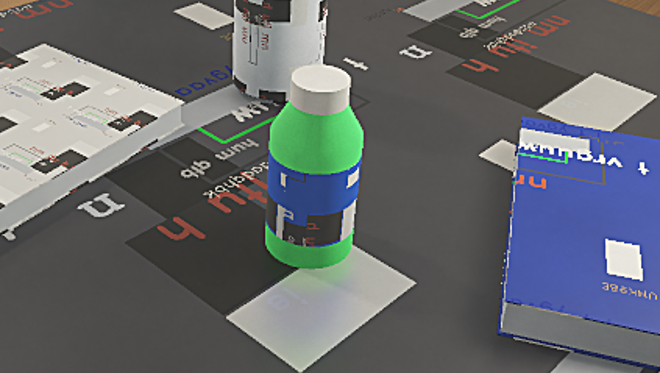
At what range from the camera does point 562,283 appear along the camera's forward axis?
17.88 inches

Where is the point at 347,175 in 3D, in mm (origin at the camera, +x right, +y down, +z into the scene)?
(9, -6, 456)

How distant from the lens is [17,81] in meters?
0.59

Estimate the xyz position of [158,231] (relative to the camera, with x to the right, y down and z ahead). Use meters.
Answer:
(-0.097, 0.025, 0.499)

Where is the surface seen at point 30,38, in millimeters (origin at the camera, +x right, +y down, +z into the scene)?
(-239, -118, 688)

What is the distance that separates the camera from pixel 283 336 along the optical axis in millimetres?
440

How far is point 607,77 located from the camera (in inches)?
27.69

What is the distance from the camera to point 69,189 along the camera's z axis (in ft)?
1.71

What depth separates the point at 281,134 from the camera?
449 millimetres

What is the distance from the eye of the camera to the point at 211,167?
55.6 centimetres

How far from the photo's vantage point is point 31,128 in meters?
0.54

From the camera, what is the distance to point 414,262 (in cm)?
49.4
